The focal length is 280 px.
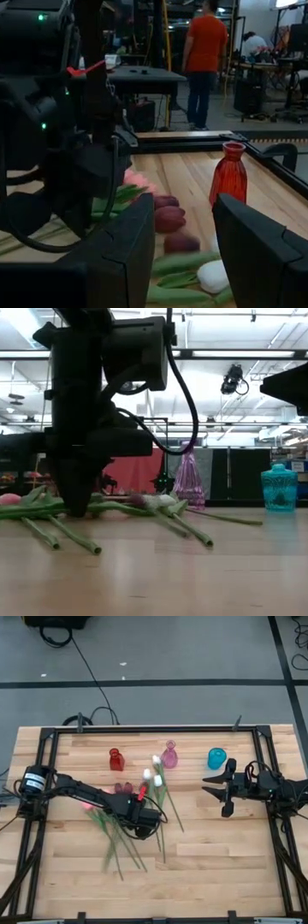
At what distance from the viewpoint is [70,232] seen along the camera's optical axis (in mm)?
406

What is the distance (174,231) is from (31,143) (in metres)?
0.243

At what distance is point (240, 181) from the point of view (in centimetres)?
44.8

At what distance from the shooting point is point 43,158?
9.50 inches

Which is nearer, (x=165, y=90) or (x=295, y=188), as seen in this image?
(x=295, y=188)

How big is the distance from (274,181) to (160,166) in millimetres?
241

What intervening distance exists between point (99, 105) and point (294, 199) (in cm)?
39.0

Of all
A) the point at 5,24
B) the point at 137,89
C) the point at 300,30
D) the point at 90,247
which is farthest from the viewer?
the point at 300,30

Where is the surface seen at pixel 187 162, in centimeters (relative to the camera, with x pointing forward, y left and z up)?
(66.7, -7.9, -2.0)

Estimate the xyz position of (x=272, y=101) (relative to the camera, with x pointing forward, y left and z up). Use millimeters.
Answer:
(4540, -1912, 853)

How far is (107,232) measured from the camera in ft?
0.238

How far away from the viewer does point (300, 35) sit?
4.021 meters

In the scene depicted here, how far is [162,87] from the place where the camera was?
1070 millimetres

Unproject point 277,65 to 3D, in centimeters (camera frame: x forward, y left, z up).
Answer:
(407.4, -179.4, 127.3)

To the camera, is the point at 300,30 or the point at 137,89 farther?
the point at 300,30

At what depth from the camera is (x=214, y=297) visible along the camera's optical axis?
11.55 inches

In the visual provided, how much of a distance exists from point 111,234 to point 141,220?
12mm

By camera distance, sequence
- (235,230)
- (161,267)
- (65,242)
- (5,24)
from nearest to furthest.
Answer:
(235,230) → (5,24) → (161,267) → (65,242)

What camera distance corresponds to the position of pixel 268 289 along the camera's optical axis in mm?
68

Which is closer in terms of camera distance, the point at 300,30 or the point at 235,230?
the point at 235,230

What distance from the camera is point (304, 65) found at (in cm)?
392.0

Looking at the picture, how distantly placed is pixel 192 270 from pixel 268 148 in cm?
44.2

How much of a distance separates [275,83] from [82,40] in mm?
4858
